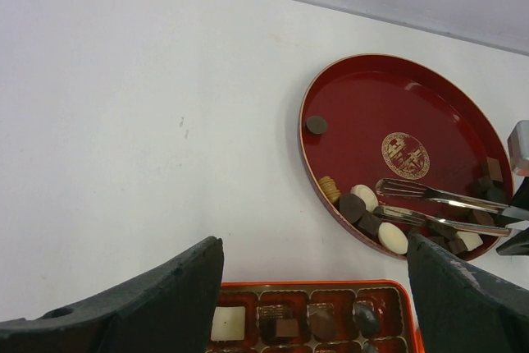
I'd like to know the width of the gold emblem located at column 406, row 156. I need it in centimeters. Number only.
7.0
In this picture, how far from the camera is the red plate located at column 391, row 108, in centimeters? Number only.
48.8
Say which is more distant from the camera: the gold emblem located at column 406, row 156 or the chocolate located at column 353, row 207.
gold emblem
